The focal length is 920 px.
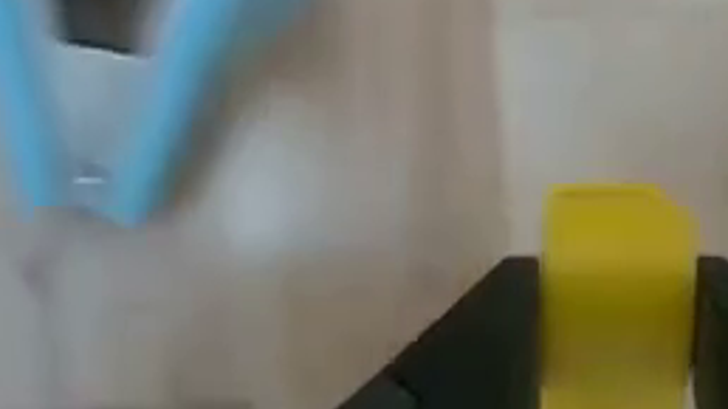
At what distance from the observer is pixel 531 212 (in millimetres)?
149

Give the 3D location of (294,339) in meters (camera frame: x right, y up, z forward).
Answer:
(-0.010, -0.022, 0.156)

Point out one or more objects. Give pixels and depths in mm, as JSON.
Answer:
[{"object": "small yellow stapler", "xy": [613, 328], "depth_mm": 99}]

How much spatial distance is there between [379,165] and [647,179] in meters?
0.044

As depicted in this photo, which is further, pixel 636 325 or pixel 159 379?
pixel 159 379

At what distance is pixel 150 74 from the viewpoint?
0.140m

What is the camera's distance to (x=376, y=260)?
0.153 meters

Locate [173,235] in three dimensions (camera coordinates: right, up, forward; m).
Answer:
(-0.030, -0.005, 0.159)

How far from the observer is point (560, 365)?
0.103 m

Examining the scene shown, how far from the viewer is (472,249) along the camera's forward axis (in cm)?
15.1

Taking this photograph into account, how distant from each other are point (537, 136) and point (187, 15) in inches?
2.26

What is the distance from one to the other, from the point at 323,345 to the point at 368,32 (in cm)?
5.2

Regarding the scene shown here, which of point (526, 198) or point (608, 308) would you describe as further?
point (526, 198)

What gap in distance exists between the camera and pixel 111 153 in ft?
0.481

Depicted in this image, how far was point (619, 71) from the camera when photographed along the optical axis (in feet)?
0.482

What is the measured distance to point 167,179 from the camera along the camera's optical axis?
0.504ft

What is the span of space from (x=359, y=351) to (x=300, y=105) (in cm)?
4.2

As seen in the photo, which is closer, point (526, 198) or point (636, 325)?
point (636, 325)
